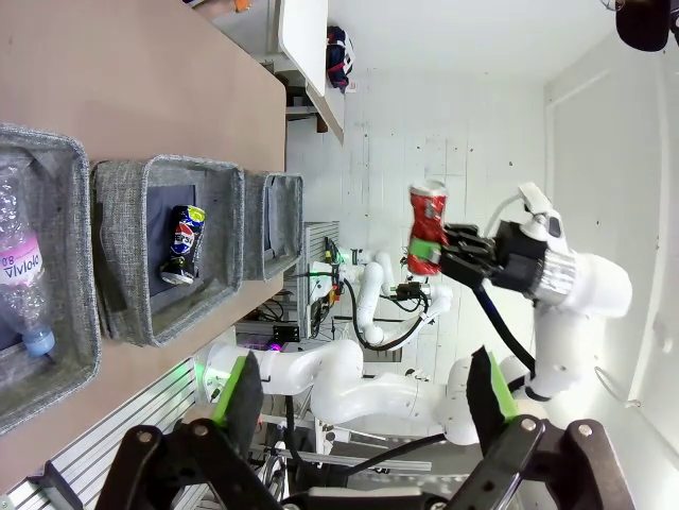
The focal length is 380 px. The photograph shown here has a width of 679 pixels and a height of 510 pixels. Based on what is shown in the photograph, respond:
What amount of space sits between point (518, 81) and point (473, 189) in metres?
1.13

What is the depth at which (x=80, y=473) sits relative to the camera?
46.3 centimetres

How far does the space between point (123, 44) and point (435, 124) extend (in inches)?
128.14

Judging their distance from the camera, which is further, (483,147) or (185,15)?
(483,147)

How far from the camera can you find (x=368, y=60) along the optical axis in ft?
9.99

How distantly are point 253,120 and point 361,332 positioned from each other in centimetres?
132.6

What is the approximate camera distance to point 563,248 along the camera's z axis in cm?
48.2

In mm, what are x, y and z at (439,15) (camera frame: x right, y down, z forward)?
(613, -1576, 2077)

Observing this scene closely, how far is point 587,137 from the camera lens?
233.1 cm

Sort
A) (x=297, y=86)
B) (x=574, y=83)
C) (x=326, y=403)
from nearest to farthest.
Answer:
(x=326, y=403), (x=574, y=83), (x=297, y=86)

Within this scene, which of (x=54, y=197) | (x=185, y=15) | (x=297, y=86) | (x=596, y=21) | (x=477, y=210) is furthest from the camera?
(x=477, y=210)

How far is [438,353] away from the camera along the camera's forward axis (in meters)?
3.54

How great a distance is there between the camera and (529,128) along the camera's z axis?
3.13 meters

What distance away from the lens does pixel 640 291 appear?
5.713ft

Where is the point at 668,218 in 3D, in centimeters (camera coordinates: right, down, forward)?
(168.2, -21.9, 147.6)

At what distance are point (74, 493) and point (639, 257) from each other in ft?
8.35

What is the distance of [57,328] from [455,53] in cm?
314.1

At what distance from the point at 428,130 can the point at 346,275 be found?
1953 mm

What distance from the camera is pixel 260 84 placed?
2.797 feet

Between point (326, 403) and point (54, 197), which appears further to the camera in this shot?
point (326, 403)

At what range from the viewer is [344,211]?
353.0 centimetres

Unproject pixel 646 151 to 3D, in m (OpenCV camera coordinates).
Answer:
(1.692, -0.611, 1.617)

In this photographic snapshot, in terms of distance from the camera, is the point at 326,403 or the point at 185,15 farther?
the point at 326,403
